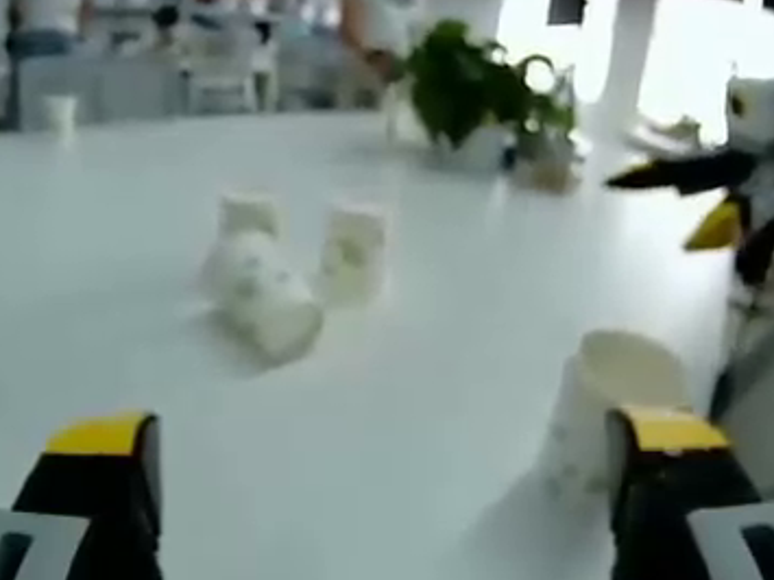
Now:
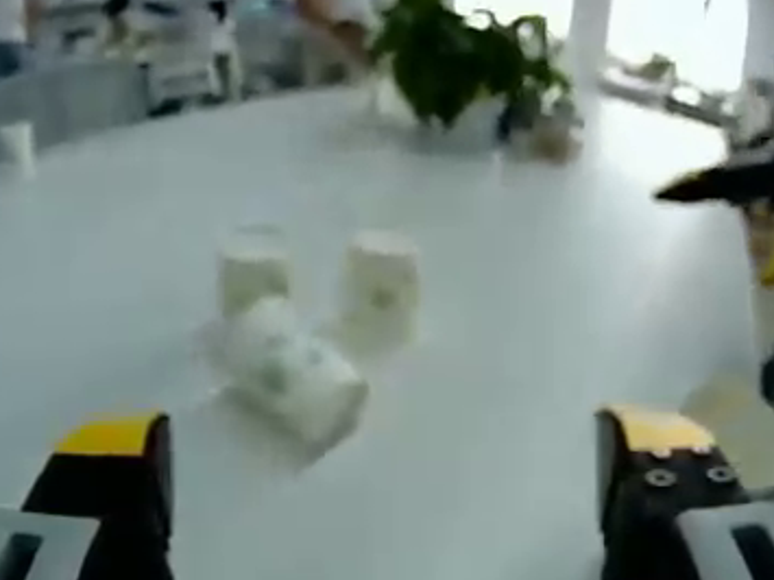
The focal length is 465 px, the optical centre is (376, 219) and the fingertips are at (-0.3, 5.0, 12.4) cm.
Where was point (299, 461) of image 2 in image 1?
[259, 366]
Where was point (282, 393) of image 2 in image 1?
[249, 300]
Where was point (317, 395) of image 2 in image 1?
[278, 308]
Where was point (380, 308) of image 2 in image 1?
[355, 266]
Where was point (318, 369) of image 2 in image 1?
[283, 286]
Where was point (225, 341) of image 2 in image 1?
[213, 268]
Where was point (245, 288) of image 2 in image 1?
[237, 223]
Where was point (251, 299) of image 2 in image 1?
[240, 229]
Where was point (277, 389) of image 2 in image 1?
[246, 297]
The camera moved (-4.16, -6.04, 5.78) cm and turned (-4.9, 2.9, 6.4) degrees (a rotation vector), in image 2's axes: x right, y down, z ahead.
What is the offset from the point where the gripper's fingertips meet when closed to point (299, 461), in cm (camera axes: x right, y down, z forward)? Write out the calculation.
Match in image 1: (259, 366)
Lens distortion: too large to triangulate
Depth by eye ≈ 26.0 cm
Right of the camera ≈ -4.8 cm
Down from the camera ≈ 15.1 cm
From the fingertips = (right, down, depth) - fingertips = (-4.8, 15.1, 26.0) - (-0.3, 5.0, 12.4) = (-4.5, 10.1, 13.6) cm
Between the fingers? no
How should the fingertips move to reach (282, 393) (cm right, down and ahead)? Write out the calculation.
Match in image 1: (249, 300)
Lens distortion: small
With the camera's turn undone = (249, 300) rotated by (4.9, -2.9, -6.4) degrees = (233, 275)
Shift in y = 275 - 393 = -118 px
Pixels from centre = 275 - 219 = 56 px
Depth = (focal length * move down - pixels from centre * move ahead) / shift = (465 * (-6.04) - 56 * 5.78) / (-118) = (-2808.6 - 323.68) / (-118) = -3132.28 / (-118) = 26.5 cm
Right of the camera ≈ -5.7 cm
Down from the camera ≈ 10.6 cm
From the fingertips = (right, down, depth) - fingertips = (-5.7, 10.6, 26.5) - (-0.3, 5.0, 12.4) = (-5.4, 5.6, 14.1) cm
Between the fingers? no
